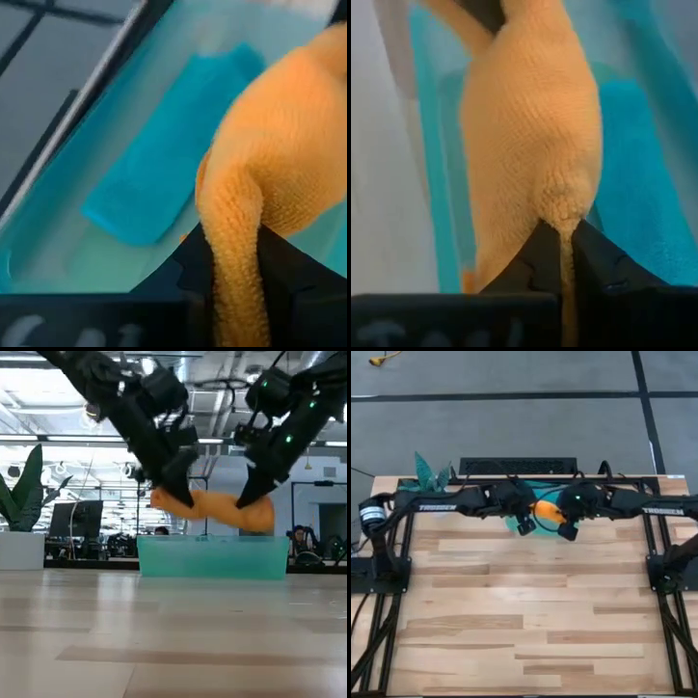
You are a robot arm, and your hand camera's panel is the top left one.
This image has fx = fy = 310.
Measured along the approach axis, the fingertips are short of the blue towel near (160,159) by 12.8 cm.
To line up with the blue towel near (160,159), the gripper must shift left.
